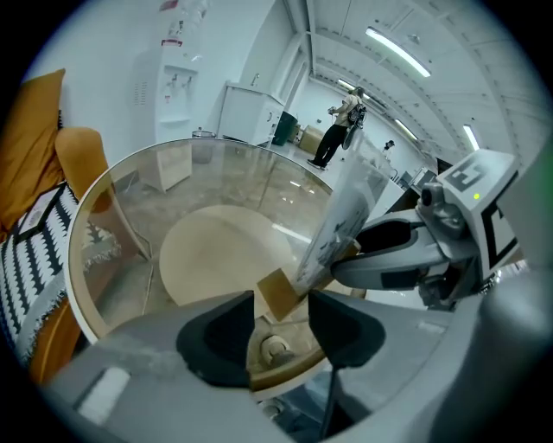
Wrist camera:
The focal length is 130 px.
Okay, how far behind pixel (264, 125) does pixel (335, 169) sit? Roughly is fine. Write numbers in words.

one hundred thirty-six centimetres

Estimate the distance between the camera and pixel (310, 121). Roughly is fine. Write numbers in words.

three hundred seventy centimetres

How long would a straight line from pixel (335, 169) to pixel (198, 273) be? Roughly is fine. Write numbers in words.

three hundred twelve centimetres

checking depth order, pixel (283, 105) or pixel (301, 112) nearer the camera?

pixel (283, 105)

From where this photo was taken, how far away is pixel (198, 273)? Roughly is fine. Write numbers in words.

thirty-one centimetres

What's the distance to pixel (236, 229) from the camera position? Roughly is fine. Write numbers in words.

forty-five centimetres

Using depth, how far is pixel (264, 125) from pixel (236, 229)? Roughly is fine. Write numbers in words.

one hundred forty-six centimetres

How far would I have to move to get from pixel (283, 105) to pixel (301, 112) in a straight line? Roughly is fine. Write numbers in words.

two hundred ninety-eight centimetres

